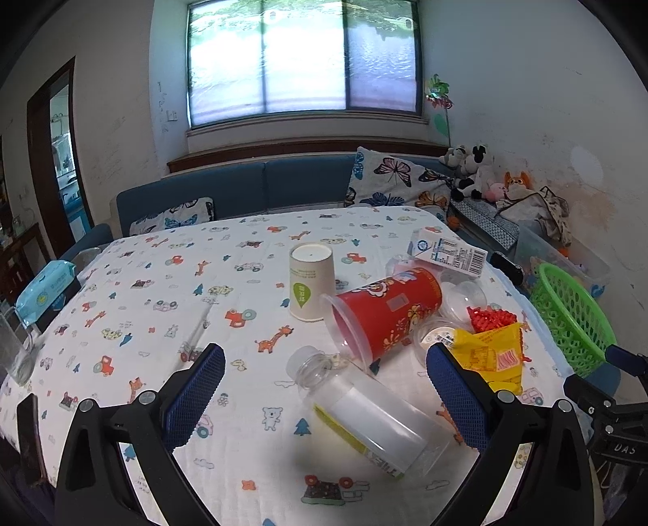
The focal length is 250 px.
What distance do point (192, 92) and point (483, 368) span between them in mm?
2448

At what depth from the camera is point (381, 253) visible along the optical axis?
46.0 cm

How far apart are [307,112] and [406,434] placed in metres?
2.11

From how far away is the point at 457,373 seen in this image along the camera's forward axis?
0.08 m

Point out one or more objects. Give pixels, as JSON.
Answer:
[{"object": "clear bottle", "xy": [365, 413]}]

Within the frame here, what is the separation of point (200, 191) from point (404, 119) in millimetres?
1714

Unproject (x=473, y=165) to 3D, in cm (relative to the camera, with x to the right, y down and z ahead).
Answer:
(85.7, -63.0, 113.6)

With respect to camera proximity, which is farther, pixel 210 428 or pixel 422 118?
pixel 422 118

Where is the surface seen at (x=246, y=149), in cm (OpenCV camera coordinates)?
(-50.1, -82.7, 143.6)

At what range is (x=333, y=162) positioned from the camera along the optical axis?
125.2 centimetres

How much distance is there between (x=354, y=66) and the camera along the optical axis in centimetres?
152.8

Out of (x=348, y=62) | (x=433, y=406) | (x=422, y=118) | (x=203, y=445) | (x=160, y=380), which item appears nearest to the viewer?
(x=203, y=445)

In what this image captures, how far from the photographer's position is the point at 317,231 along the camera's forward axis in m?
0.54

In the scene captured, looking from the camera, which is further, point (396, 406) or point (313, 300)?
point (313, 300)

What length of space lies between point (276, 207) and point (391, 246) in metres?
0.98

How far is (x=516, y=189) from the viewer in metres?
0.91

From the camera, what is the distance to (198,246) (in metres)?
0.51

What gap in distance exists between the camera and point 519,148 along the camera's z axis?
2.901ft
